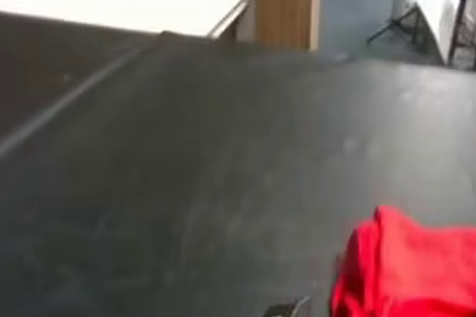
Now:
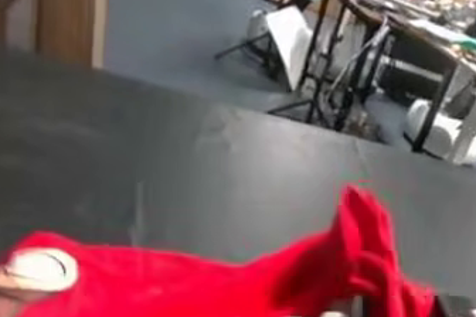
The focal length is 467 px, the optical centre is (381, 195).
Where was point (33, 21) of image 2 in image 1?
[254, 32]
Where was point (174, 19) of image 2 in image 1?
[325, 12]
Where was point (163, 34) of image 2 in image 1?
[319, 28]
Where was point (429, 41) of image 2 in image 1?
out of view
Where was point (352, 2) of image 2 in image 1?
out of view
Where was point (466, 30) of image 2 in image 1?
out of view
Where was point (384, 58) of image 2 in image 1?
out of view
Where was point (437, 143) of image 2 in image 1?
out of view
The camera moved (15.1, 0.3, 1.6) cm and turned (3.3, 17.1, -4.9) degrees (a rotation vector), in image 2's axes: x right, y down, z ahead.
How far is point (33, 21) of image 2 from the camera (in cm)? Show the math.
Same point in image 1: (254, 32)
Lens distortion: too large to triangulate
Estimated depth ≈ 97.4 cm
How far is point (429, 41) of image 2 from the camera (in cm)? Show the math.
Same point in image 1: out of view, so can't triangulate
Estimated depth ≈ 191.0 cm
